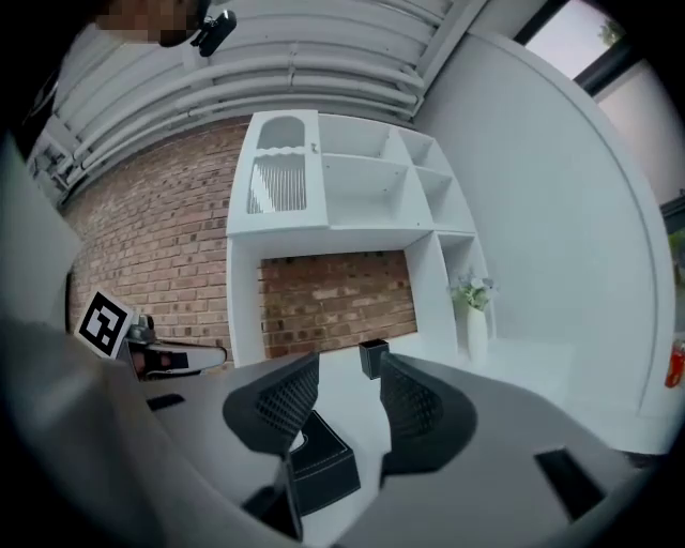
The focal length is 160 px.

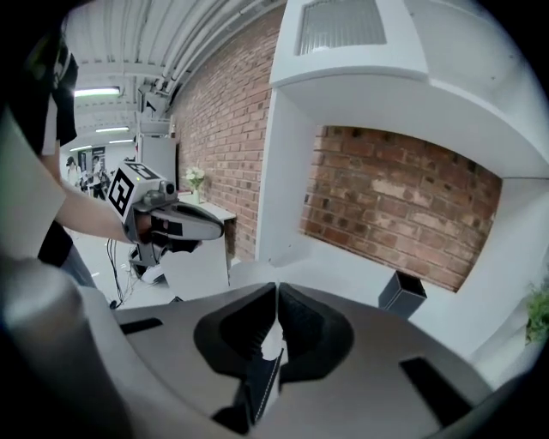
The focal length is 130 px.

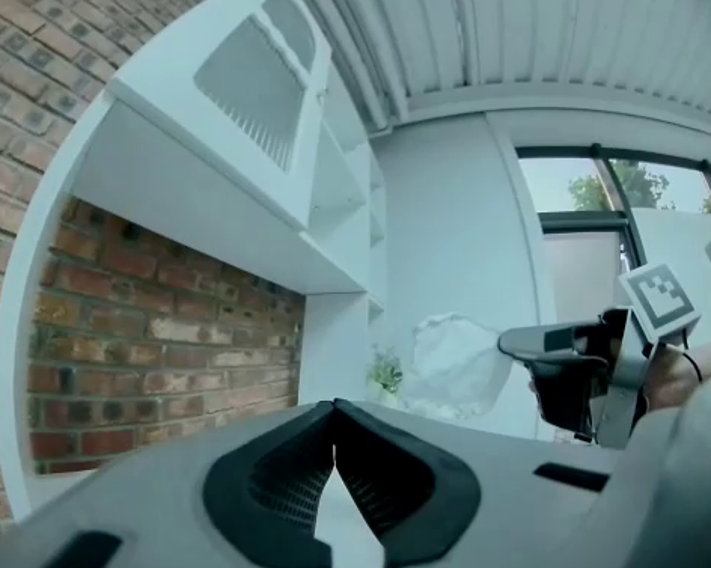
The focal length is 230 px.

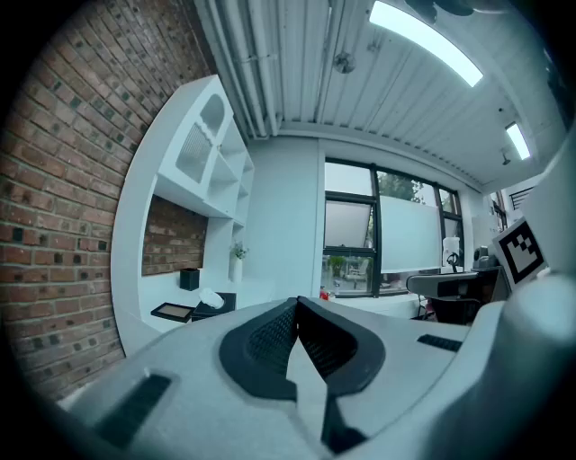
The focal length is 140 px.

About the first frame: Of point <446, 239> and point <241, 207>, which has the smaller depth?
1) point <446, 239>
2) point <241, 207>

2) point <241, 207>

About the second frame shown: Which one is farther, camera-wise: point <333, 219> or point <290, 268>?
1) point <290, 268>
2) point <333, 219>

2) point <333, 219>

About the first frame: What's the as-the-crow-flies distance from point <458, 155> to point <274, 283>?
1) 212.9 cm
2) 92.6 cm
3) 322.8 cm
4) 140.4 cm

4) 140.4 cm

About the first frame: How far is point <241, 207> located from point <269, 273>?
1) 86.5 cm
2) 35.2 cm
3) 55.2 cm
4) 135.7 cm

2) 35.2 cm

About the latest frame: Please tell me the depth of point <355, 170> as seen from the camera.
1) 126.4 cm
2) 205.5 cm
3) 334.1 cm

2) 205.5 cm

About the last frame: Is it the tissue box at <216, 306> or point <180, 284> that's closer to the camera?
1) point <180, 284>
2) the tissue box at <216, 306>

2) the tissue box at <216, 306>

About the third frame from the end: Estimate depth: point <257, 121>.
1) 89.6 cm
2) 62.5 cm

2) 62.5 cm

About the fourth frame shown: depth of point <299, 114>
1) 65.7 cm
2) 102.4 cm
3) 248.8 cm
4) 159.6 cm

4) 159.6 cm

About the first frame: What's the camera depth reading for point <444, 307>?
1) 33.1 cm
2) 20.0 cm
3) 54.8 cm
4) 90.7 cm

3) 54.8 cm

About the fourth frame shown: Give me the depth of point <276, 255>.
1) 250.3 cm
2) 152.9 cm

2) 152.9 cm

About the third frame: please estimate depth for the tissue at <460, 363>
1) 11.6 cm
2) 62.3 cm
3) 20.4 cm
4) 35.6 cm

3) 20.4 cm

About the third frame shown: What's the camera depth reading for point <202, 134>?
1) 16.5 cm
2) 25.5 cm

1) 16.5 cm

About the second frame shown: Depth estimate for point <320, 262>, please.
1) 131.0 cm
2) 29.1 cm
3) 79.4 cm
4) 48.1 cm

4) 48.1 cm

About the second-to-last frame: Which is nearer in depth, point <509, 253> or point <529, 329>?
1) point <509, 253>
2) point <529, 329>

2) point <529, 329>

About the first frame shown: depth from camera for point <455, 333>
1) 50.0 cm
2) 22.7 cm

1) 50.0 cm

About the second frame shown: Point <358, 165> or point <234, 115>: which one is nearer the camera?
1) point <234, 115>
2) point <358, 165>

2) point <358, 165>

